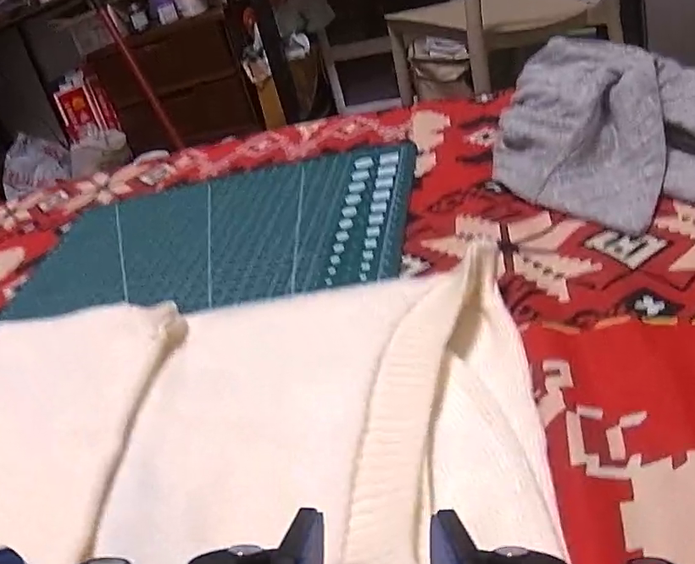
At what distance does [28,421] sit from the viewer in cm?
26.0

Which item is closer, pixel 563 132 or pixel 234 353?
pixel 234 353

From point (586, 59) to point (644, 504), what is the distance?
0.998ft

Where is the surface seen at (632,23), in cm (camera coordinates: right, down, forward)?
(68.8, -66.5, 135.7)

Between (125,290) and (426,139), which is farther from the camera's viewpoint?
(426,139)

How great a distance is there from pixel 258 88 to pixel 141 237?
56.40 inches

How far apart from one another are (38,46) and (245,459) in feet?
8.185

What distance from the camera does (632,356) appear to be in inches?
9.30

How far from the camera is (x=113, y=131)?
193.7 centimetres

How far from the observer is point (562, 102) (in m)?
0.353

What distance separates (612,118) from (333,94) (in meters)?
1.720

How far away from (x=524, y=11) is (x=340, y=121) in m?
0.719

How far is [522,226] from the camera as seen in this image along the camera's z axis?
0.333 meters

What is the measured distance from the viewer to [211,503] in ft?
0.692

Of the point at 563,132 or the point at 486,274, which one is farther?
the point at 563,132

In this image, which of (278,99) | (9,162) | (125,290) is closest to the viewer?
(125,290)

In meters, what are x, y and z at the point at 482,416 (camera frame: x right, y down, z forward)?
(0.048, 0.047, 0.217)

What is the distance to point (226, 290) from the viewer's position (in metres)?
0.356

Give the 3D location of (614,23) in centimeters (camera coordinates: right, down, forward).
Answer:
(49.4, -50.9, 105.4)

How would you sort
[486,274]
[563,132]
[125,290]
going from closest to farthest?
1. [486,274]
2. [563,132]
3. [125,290]

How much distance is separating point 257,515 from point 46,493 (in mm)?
95

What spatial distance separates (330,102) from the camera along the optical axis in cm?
199.1

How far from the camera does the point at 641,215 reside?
1.013ft
